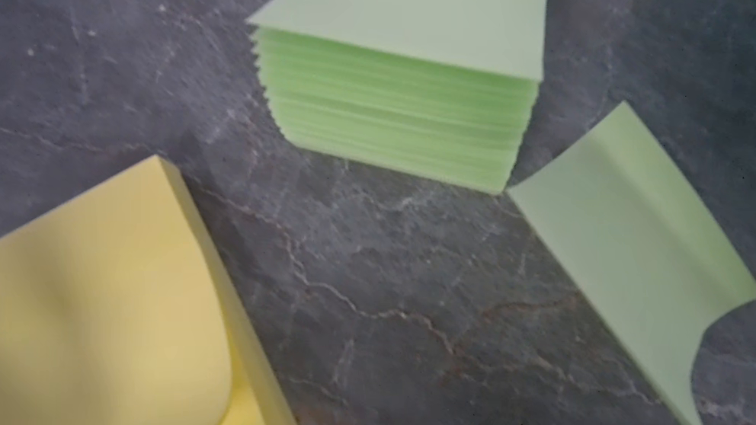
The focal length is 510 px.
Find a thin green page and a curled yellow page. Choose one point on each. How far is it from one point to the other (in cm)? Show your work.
Thin green page: pixel (613, 207), depth ≈ 12.2 cm
Curled yellow page: pixel (43, 366), depth ≈ 11.5 cm
Offset in the image plane ≈ 13.5 cm
Depth offset = 12.2 − 11.5 = 0.7 cm
Distance = √(offset in the image plane² + depth offset²) = √(13.5² + 0.7²) = 13.5 cm
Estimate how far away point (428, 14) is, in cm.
9.8
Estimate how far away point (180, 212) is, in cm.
11.9
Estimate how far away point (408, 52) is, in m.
0.088
